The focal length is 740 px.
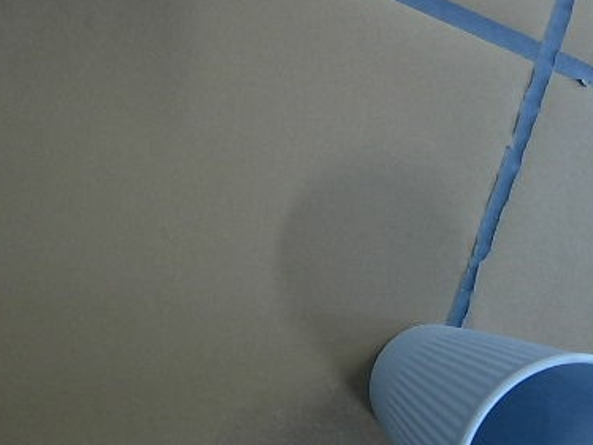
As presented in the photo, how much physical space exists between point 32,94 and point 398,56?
157mm

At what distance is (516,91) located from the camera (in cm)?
34.1

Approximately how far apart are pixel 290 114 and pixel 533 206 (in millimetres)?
125

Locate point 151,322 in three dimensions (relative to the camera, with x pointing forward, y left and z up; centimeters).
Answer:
(30.9, 6.0, -4.1)

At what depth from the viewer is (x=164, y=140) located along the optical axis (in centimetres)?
30.3

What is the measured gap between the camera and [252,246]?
31.7 centimetres

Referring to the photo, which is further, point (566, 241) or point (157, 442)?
point (566, 241)

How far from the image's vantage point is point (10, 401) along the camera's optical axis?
29.8 cm

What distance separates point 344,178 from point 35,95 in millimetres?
133

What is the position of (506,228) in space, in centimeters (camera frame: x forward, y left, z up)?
(34.6, -9.8, -0.3)

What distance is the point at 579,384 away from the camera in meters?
0.27

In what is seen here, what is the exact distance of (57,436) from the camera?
0.30 meters

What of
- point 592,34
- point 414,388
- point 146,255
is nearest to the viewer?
point 414,388

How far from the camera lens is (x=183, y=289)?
0.31m

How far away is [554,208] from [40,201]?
0.23 meters

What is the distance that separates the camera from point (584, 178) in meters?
0.35

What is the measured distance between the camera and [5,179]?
289 millimetres

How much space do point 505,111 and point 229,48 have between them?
132 mm

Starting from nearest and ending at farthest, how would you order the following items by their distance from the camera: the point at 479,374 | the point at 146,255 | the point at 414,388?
the point at 479,374, the point at 414,388, the point at 146,255

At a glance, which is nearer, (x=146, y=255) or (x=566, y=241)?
(x=146, y=255)

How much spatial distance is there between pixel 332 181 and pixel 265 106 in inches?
1.73

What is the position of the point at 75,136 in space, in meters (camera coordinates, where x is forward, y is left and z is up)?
(0.294, 0.089, 0.035)

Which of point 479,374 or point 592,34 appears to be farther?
point 592,34
